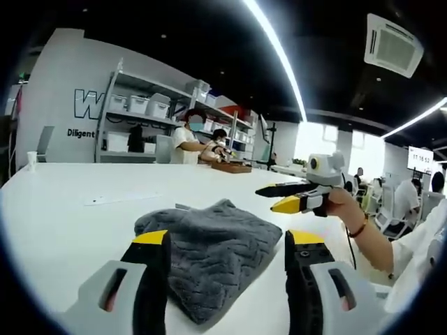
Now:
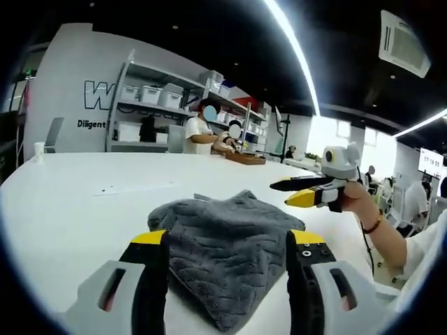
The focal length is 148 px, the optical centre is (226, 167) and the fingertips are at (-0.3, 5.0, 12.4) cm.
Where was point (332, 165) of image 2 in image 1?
[316, 172]
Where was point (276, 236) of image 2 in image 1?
[247, 241]
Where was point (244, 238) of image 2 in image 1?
[218, 242]
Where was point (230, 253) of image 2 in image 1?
[204, 255]
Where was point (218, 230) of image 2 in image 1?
[194, 235]
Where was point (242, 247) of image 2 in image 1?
[215, 250]
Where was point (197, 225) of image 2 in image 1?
[176, 231]
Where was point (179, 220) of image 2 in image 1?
[161, 226]
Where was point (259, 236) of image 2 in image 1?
[231, 240]
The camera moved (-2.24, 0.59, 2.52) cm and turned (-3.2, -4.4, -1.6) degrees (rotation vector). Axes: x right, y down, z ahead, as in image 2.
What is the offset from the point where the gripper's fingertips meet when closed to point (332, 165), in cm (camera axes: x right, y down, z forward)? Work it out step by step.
Match in image 1: (316, 172)
Lens distortion: too large to triangulate
Estimated depth ≈ 24.6 cm
Right of the camera ≈ 21.7 cm
Down from the camera ≈ -0.4 cm
From the fingertips = (right, down, depth) − fingertips = (21.7, -0.4, 24.6) − (-0.3, 5.0, 12.4) = (22.0, -5.4, 12.2) cm
Between the fingers? no
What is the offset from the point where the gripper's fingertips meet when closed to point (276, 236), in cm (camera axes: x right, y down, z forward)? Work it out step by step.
Match in image 1: (247, 241)
Lens distortion: too large to triangulate
Estimated depth ≈ 17.6 cm
Right of the camera ≈ 6.8 cm
Down from the camera ≈ 9.3 cm
From the fingertips = (right, down, depth) − fingertips = (6.8, 9.3, 17.6) − (-0.3, 5.0, 12.4) = (7.1, 4.3, 5.2) cm
Between the fingers? no
